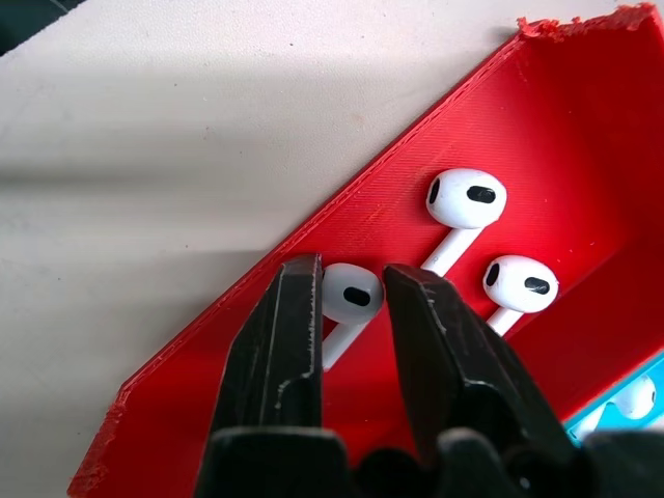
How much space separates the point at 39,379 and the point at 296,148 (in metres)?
0.094

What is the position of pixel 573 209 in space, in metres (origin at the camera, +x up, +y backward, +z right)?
(0.010, -0.116, 0.070)

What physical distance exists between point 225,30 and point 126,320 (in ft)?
0.254

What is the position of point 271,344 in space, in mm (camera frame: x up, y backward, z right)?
(-16, -66, -9)

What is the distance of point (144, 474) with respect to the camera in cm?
10.1

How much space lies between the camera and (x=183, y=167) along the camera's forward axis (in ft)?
0.329

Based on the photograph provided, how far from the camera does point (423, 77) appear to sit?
0.102 m

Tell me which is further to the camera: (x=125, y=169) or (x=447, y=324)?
(x=125, y=169)

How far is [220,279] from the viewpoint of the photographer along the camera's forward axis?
0.362 feet

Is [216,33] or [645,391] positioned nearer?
[216,33]

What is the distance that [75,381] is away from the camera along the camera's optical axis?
0.371ft

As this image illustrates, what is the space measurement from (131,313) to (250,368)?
0.062m

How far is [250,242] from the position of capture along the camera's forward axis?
0.108m

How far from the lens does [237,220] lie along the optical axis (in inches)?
4.18

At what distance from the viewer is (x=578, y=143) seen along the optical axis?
0.108 m

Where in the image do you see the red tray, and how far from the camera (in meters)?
(580,125), 0.104 meters

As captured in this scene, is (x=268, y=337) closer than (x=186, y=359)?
Yes

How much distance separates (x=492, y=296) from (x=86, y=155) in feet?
0.361
